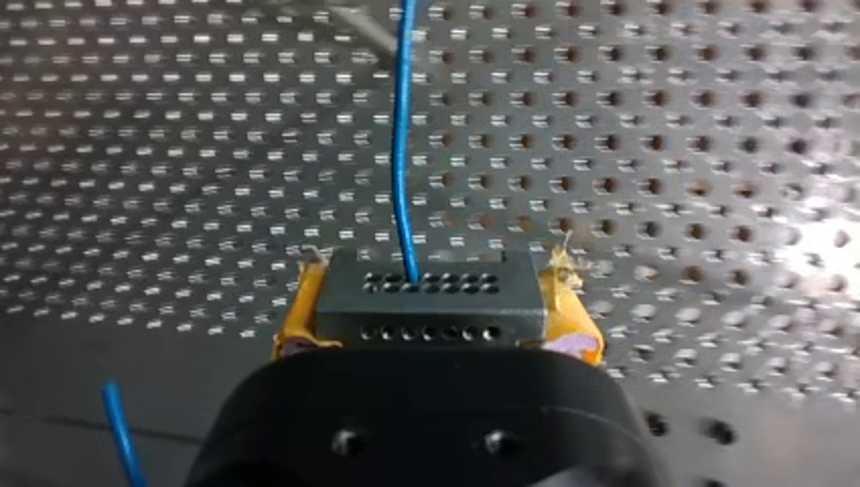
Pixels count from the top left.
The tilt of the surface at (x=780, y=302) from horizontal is 0 deg.
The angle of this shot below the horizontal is 75 deg.
